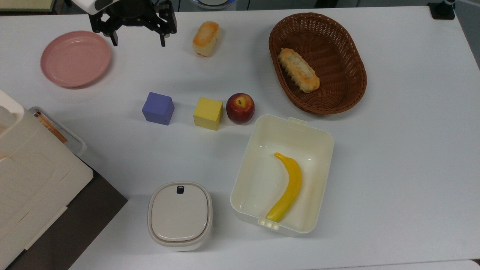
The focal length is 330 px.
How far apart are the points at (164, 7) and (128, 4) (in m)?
0.08
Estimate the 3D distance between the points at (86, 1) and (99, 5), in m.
0.02
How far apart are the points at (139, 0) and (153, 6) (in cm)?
5.8
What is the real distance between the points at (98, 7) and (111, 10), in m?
0.07
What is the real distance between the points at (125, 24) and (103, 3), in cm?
12.4
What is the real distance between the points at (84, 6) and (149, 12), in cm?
13.5
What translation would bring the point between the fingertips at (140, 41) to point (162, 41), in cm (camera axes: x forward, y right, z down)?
-1.5, 4.9, 0.3
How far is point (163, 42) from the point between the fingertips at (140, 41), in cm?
5.2
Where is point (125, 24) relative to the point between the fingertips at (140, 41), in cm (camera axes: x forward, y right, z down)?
-6.8, -0.6, -1.2
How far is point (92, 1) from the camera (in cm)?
46.8
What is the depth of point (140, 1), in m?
0.54
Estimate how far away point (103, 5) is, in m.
0.49
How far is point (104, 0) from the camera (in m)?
0.48
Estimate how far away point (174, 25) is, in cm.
63.7
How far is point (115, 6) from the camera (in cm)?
53.2
